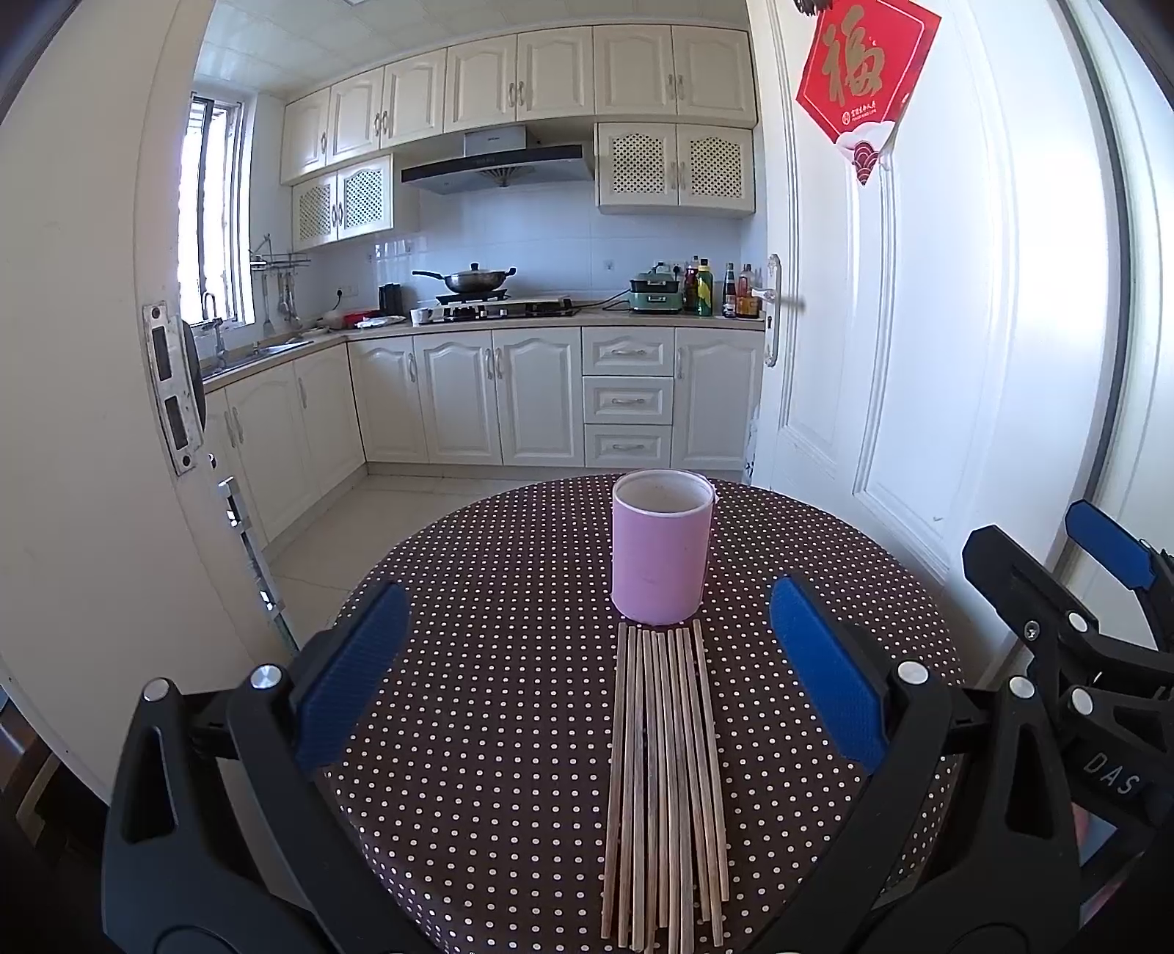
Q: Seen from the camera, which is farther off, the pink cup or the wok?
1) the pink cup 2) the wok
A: 2)
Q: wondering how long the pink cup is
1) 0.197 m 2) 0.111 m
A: 2)
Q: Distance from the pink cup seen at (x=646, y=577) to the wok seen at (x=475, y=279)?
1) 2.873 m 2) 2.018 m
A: 2)
